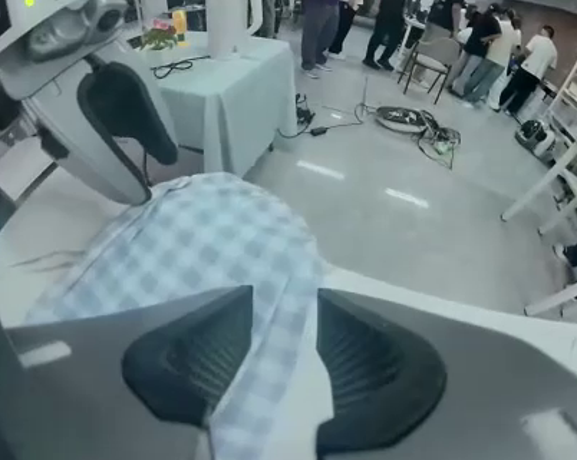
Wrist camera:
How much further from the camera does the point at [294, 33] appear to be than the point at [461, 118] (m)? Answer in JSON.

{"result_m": 0.93}

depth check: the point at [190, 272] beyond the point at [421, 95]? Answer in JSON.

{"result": false}

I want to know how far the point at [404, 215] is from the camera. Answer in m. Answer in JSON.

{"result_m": 1.16}

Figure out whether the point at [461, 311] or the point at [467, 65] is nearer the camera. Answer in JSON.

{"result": "point at [461, 311]"}

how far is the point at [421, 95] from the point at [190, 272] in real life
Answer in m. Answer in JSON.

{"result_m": 3.08}

